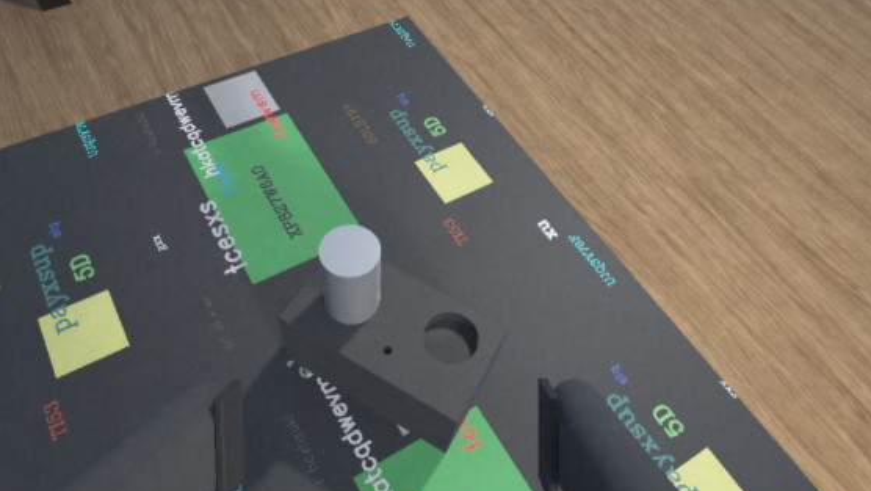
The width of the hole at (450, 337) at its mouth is 3.3 cm.
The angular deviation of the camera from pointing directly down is 33°.
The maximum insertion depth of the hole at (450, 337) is 0.9 cm.
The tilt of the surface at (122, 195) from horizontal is 0°.
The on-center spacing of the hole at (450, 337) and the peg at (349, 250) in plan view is 6.3 cm.
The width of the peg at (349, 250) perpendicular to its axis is 3.3 cm.
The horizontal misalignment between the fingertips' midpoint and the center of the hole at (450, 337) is 12.0 cm.
